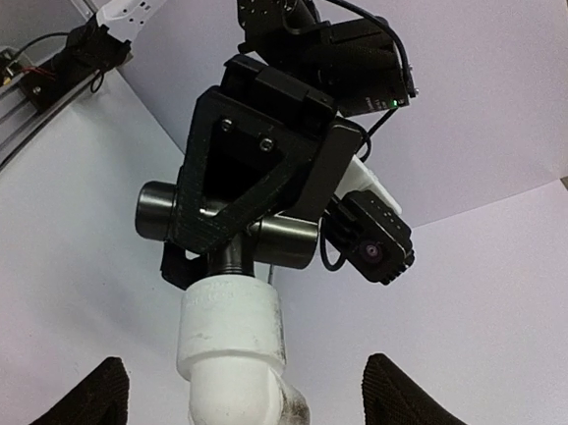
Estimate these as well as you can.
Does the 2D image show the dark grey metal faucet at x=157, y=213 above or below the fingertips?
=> Above.
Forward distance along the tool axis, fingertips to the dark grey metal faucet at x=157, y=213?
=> 6.4 cm.
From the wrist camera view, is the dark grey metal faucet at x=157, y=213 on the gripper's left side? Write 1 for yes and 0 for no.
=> 1
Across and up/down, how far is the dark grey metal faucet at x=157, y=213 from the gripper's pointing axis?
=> Left: 4.0 cm; up: 2.1 cm.
